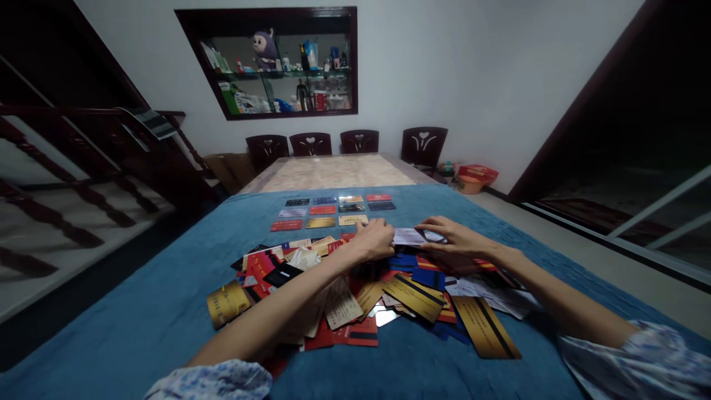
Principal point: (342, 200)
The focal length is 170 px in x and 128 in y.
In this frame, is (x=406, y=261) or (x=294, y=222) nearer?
(x=406, y=261)

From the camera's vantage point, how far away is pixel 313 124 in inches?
70.79

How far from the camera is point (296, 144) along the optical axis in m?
1.830

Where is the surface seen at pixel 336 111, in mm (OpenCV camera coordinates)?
(-67, -1215, 1802)

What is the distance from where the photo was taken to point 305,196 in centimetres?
69.9

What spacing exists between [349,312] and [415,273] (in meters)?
0.145

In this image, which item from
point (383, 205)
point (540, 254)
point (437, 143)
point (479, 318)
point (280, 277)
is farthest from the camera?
point (437, 143)

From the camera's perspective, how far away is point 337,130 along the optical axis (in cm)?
178.7

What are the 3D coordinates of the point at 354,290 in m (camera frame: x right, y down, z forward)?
(0.020, 0.208, 0.301)

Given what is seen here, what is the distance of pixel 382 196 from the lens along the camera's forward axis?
2.204ft

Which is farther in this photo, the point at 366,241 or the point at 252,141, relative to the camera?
the point at 252,141

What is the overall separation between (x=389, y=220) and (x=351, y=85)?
1.859m

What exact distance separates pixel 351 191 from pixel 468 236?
48.1 centimetres

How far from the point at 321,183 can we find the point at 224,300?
654mm

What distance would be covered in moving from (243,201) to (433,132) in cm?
186.5

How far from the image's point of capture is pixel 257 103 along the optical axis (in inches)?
65.35

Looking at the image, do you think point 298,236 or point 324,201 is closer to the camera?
point 298,236

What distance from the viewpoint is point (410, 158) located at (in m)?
1.887

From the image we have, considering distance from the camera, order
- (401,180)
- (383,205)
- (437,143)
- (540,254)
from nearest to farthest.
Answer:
1. (540,254)
2. (383,205)
3. (401,180)
4. (437,143)

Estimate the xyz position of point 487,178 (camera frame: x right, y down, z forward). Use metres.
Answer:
(1.680, -0.339, 2.024)

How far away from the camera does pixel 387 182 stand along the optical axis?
81.9 centimetres

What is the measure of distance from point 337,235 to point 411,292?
228mm

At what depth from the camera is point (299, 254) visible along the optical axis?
15.39 inches
